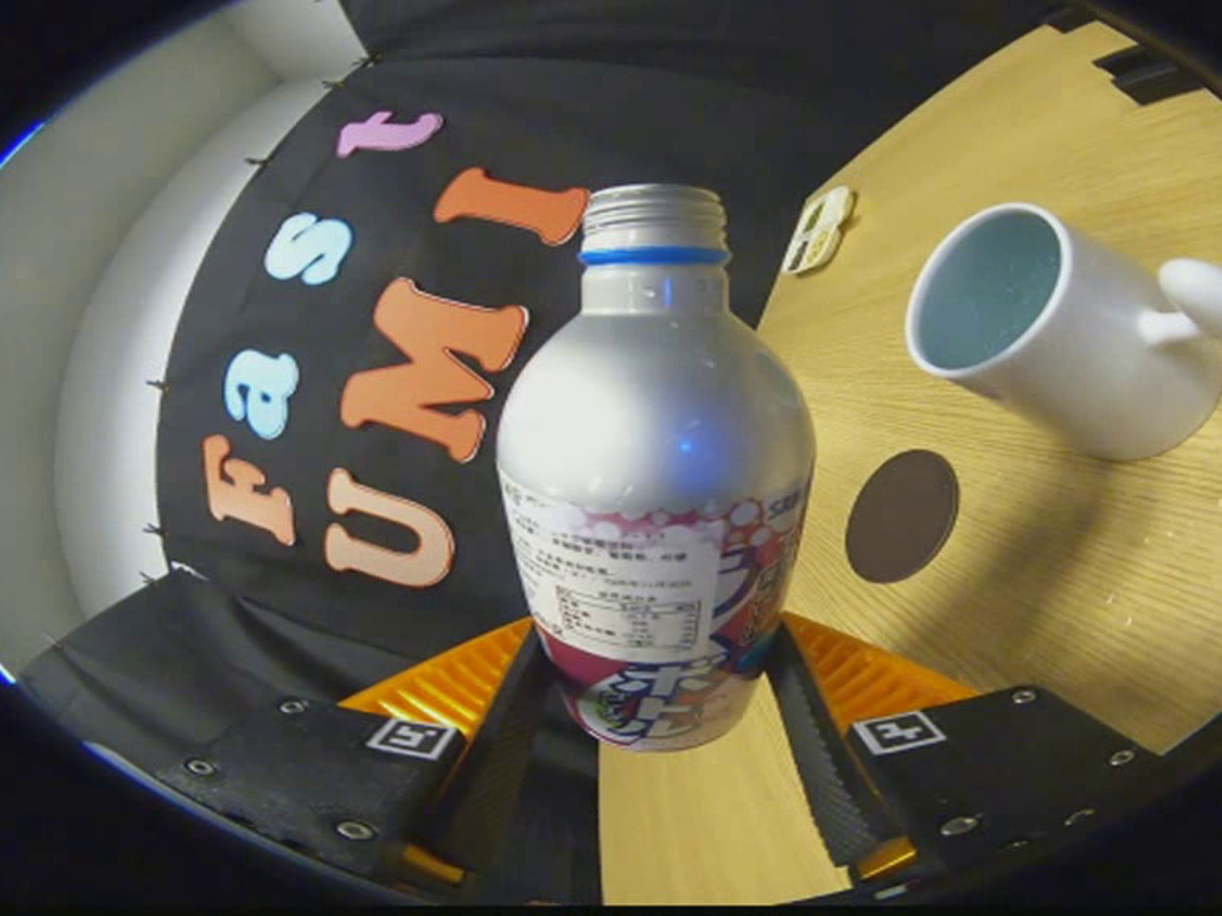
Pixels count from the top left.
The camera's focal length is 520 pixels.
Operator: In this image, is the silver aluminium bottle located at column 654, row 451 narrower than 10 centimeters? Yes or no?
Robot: yes
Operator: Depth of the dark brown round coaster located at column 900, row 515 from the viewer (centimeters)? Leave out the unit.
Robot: 21.5
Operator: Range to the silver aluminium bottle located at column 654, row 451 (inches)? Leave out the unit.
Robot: 3.2
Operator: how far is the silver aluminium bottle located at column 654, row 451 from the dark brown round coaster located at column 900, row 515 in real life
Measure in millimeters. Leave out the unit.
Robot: 182
